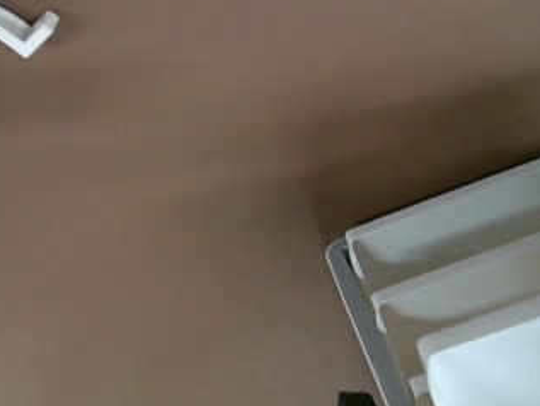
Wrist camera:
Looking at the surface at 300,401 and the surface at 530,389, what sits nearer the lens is the surface at 530,389.
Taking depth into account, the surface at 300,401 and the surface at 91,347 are 7.8 inches apart.
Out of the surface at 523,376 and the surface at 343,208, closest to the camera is the surface at 523,376.
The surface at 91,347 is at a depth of 21.1 inches.
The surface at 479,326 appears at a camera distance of 12.4 inches.
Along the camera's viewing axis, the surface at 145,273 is 19.9 inches out.
